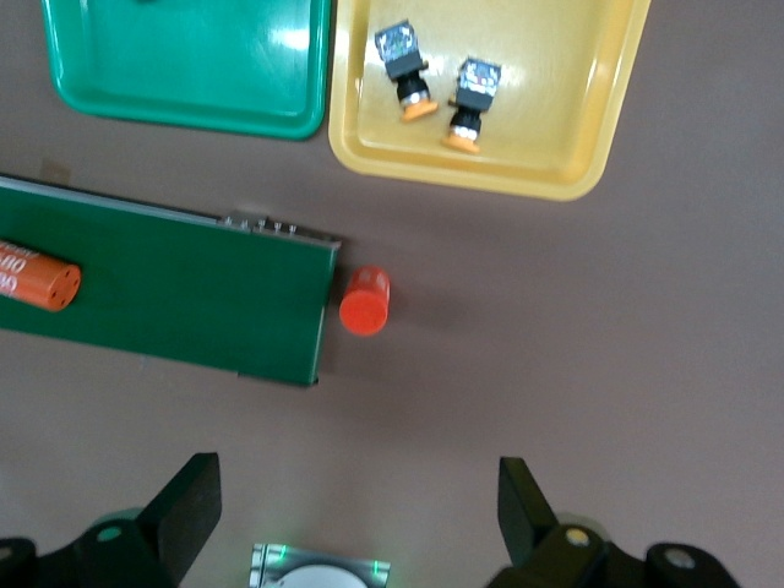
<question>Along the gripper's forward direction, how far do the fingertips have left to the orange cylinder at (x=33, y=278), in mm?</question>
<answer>268 millimeters more.</answer>
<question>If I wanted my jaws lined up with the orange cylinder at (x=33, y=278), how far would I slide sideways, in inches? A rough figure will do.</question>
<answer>My estimate is 12 inches to the left.</answer>
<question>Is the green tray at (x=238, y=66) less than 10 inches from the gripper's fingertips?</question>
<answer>no</answer>
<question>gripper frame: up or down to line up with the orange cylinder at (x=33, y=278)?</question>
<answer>Shift up.</answer>
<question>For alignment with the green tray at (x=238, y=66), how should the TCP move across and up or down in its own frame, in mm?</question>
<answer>Shift 136 millimeters to the left and 244 millimeters up.</answer>
